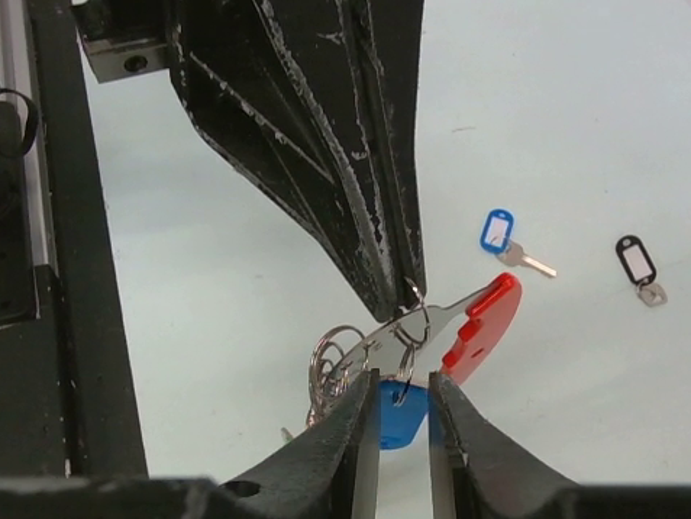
If the gripper swept sideways toward the blue-tagged key located at (499,225), which of its sides, right or left, would the gripper reach first, as seen from the camera?
Left.
Suppose the arm on whichever side of the frame is closer handles the silver key located at (512,257). Is that the right-side arm?
Yes.
